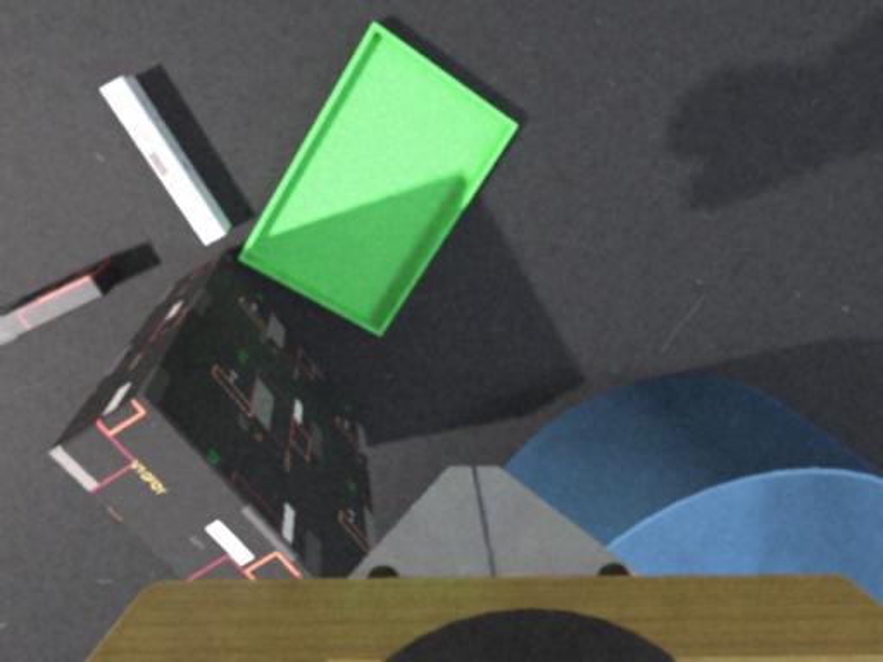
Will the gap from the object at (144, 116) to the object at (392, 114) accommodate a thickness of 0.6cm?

Yes

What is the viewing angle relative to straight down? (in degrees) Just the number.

23

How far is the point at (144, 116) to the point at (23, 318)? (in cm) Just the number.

9.2

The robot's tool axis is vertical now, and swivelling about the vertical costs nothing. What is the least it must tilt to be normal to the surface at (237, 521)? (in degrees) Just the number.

0

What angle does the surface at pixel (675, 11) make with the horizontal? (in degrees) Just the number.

0

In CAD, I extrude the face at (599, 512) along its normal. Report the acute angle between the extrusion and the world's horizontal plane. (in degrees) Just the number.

1

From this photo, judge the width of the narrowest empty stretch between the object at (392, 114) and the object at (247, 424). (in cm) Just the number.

0.5

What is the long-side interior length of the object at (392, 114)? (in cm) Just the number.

10.6

